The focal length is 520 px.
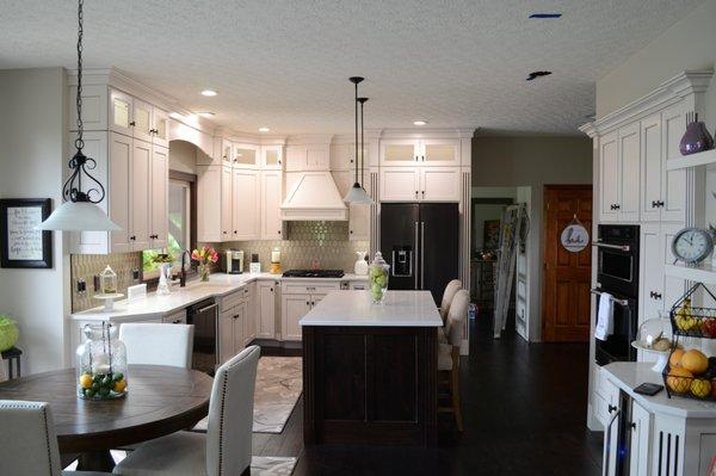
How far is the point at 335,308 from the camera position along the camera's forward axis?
4.09 metres

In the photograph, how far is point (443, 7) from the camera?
2803mm

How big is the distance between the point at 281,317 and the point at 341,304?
7.91 feet

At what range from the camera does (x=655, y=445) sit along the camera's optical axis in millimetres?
2039

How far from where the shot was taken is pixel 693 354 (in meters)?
2.08

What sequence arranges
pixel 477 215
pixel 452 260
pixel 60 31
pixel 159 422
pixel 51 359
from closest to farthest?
pixel 159 422 < pixel 60 31 < pixel 51 359 < pixel 452 260 < pixel 477 215

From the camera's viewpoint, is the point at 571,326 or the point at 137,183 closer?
the point at 137,183

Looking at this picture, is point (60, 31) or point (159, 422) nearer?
point (159, 422)

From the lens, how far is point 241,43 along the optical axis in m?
3.35

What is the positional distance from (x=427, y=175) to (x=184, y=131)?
2777mm

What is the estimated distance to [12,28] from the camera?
309 cm

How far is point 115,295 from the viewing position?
13.7ft

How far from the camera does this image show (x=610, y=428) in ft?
8.10

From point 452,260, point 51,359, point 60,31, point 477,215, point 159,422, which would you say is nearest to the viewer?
point 159,422

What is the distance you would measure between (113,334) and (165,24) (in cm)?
177

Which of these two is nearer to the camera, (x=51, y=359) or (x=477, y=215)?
(x=51, y=359)

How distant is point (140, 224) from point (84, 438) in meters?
2.65

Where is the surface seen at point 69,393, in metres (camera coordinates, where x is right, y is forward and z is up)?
(-1.39, 2.53, -0.75)

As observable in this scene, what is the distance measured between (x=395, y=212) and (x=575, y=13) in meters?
3.54

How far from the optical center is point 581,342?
273 inches

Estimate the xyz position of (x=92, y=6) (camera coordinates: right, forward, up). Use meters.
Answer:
(-1.41, 2.78, 1.23)

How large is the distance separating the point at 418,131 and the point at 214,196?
2553 mm

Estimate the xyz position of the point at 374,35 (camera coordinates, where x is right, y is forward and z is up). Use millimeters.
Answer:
(98, 3205, 1239)
